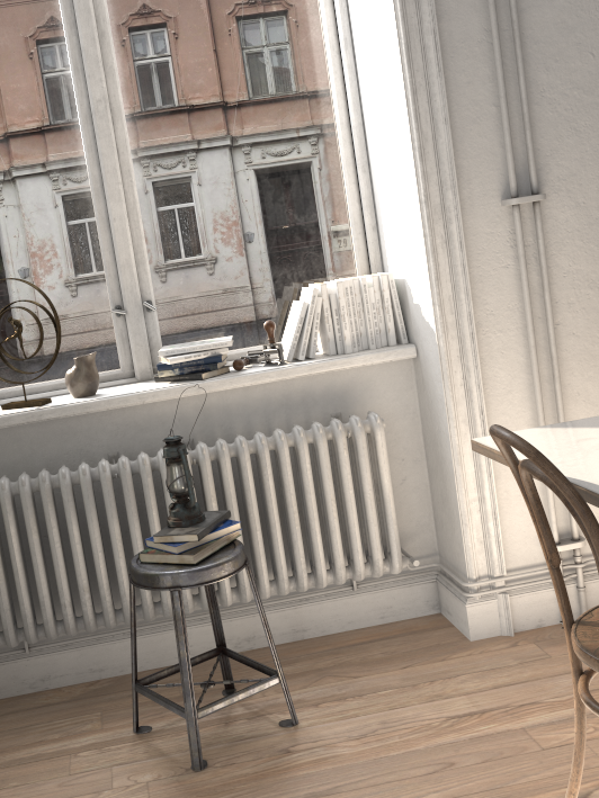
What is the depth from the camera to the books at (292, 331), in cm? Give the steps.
Edges: (302, 300), (285, 361)
Real span across the line of sight ≈ 21.3 cm
Apparent span = √((302 − 285)² + (361 − 300)²) = 63 px
Focal length ≈ 1000 px
Distance from the camera = focal length × real span ÷ apparent span = 1000 × 21.3 ÷ 63 = 338.1 cm
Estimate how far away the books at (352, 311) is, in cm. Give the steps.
Edges: (349, 277), (356, 351)
Real span across the line of sight ≈ 25.6 cm
Apparent span = √((356 − 349)² + (351 − 277)²) = 74 px
Distance from the camera = focal length × real span ÷ apparent span = 1000 × 25.6 ÷ 74 = 345.9 cm
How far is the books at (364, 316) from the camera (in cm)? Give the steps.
Edges: (363, 275), (368, 349)
Real span across the line of sight ≈ 25.1 cm
Apparent span = √((368 − 363)² + (349 − 275)²) = 74 px
Distance from the camera = focal length × real span ÷ apparent span = 1000 × 25.1 ÷ 74 = 339.2 cm
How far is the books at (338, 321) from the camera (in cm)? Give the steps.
Edges: (335, 280), (344, 353)
Real span across the line of sight ≈ 25.2 cm
Apparent span = √((344 − 335)² + (353 − 280)²) = 74 px
Distance from the camera = focal length × real span ÷ apparent span = 1000 × 25.2 ÷ 74 = 340.5 cm
